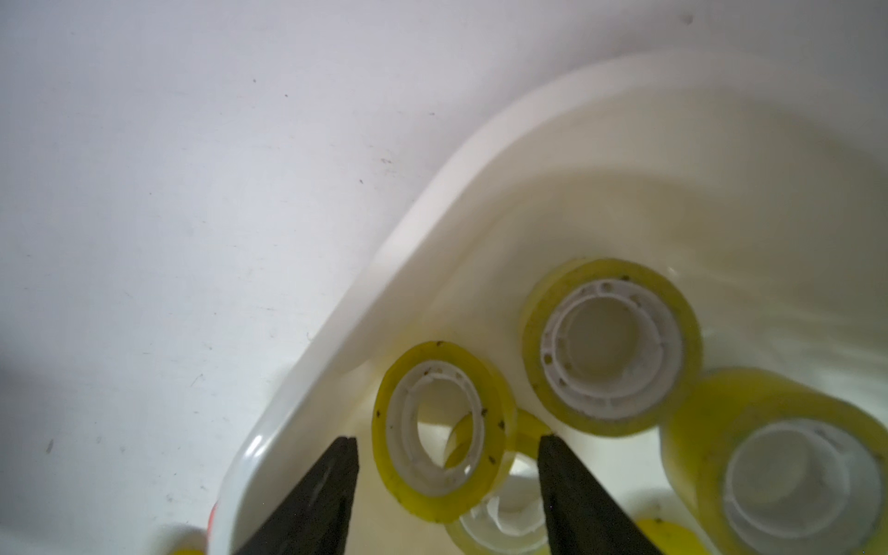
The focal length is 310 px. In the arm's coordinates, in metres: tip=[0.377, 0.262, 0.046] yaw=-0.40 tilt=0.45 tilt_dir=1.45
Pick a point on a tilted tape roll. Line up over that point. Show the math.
Tilted tape roll: pixel (440, 354)
Spot straight below the gripper: (456, 405)
Error right in the picture ≈ -0.003 m
Error up in the picture ≈ 0.026 m
Picture right, in the arm's axes = (cos(yaw), sin(yaw)) = (cos(-0.40), sin(-0.40)) = (0.921, -0.389)
Picture up, in the arm's axes = (-sin(yaw), cos(yaw)) = (0.389, 0.921)
Move = error right * picture right + error up * picture up = -0.003 * (0.921, -0.389) + 0.026 * (0.389, 0.921) = (0.007, 0.025) m
Goal = tip + move = (0.377, 0.262) + (0.007, 0.025) = (0.384, 0.287) m
Distance to move = sqrt(0.007^2 + 0.025^2) = 0.026 m
Already lined up (within 0.02 m)? 0.026 >= 0.02, so no
